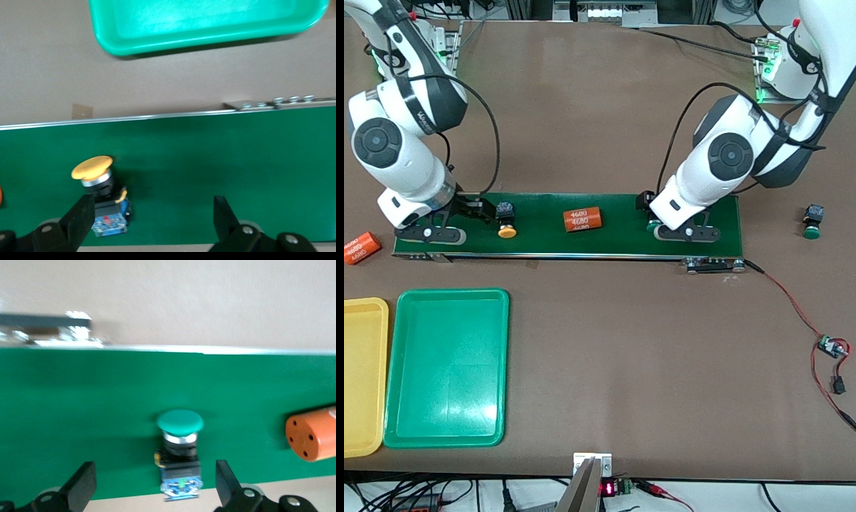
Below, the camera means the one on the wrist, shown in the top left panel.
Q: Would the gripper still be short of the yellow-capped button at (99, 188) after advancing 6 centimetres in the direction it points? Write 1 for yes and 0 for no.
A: 0
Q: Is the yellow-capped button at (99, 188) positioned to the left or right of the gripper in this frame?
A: Left
